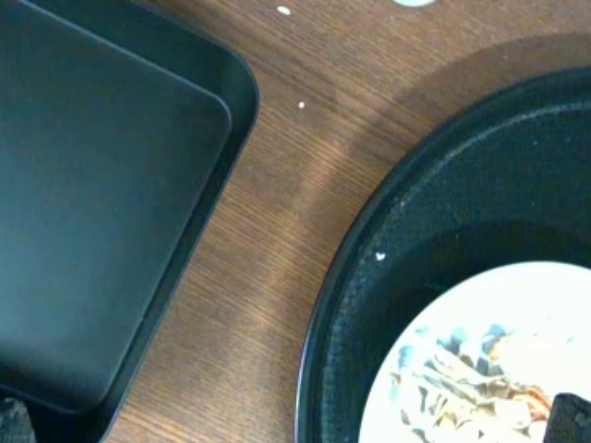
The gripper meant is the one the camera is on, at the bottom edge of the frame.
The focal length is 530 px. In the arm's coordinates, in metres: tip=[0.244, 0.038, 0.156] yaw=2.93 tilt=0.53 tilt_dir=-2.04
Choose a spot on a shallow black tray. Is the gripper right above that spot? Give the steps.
Shallow black tray: pixel (12, 121)
Where the gripper would land: (241, 326)
Offset right in the image: about -0.109 m
Offset up in the image: about 0.096 m
Image right, in the arm's axes = (cos(yaw), sin(yaw)) = (cos(2.93), sin(2.93)) = (-0.978, 0.210)
Image up, in the arm's axes = (-sin(yaw), cos(yaw)) = (-0.210, -0.978)
Move = offset right * image right + offset up * image up = -0.109 * (-0.978, 0.210) + 0.096 * (-0.210, -0.978) = (0.086, -0.117) m
Goal = tip + move = (0.244, 0.038) + (0.086, -0.117) = (0.330, -0.079) m
Length of the move = sqrt(0.086^2 + (-0.117)^2) = 0.145 m
Lined up (within 0.02 m)? 0.145 >= 0.02, so no
